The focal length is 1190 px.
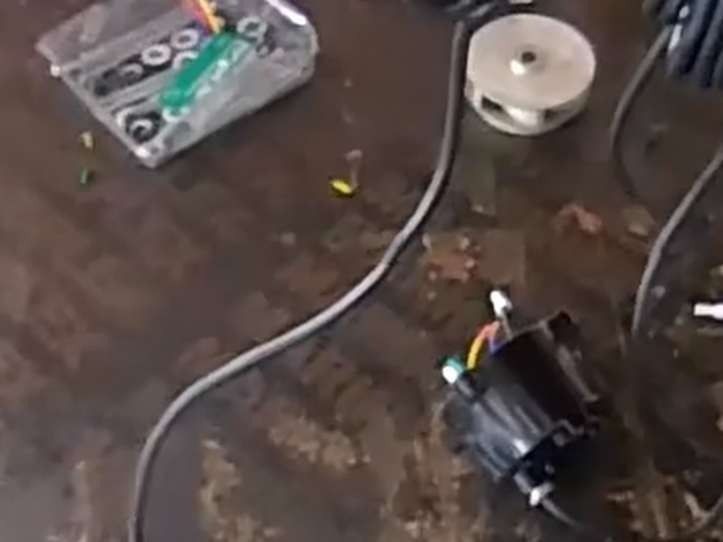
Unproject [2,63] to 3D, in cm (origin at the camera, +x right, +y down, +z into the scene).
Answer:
(-26.9, -15.5, 93.1)

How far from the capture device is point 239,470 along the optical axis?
2.458ft

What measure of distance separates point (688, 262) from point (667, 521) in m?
0.204

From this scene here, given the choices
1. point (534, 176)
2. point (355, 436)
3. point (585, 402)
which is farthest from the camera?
point (534, 176)

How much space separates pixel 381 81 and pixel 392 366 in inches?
10.21

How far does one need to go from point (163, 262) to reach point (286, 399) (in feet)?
0.481

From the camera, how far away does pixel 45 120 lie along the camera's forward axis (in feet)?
2.970

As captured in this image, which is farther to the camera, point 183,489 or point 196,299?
point 196,299

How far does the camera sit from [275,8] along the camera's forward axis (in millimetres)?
957

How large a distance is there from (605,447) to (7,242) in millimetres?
436

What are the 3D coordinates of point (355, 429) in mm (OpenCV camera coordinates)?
(-3, 103, 763)

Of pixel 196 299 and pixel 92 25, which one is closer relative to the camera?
pixel 196 299

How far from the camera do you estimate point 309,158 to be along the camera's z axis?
90.4 centimetres

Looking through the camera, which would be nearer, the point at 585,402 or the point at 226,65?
the point at 585,402

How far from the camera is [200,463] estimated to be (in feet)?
2.465

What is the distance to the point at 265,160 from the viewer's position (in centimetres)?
90.7

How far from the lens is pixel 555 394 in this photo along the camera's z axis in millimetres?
681

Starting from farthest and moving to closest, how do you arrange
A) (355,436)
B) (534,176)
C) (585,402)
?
1. (534,176)
2. (355,436)
3. (585,402)

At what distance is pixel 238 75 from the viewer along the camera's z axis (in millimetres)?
914

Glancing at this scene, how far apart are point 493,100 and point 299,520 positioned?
1.154 ft

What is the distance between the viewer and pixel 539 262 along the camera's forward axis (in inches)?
33.00

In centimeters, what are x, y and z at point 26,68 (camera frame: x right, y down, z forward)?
(-25.2, -15.2, 93.2)

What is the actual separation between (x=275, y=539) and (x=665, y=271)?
33.1cm
